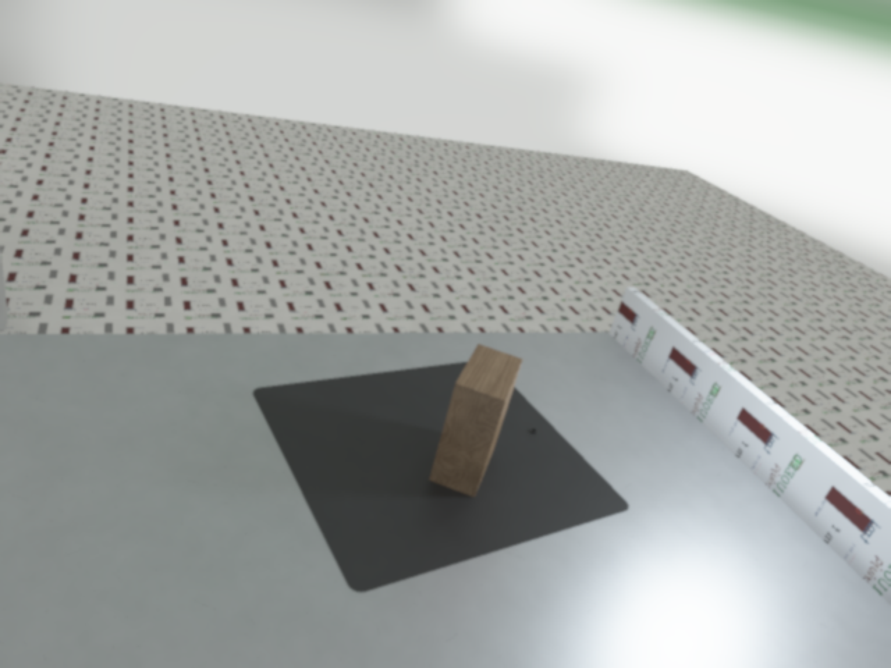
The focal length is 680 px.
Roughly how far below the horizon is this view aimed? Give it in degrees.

29

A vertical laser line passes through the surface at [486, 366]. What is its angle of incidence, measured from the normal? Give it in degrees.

0

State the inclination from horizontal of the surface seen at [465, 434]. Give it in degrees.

90

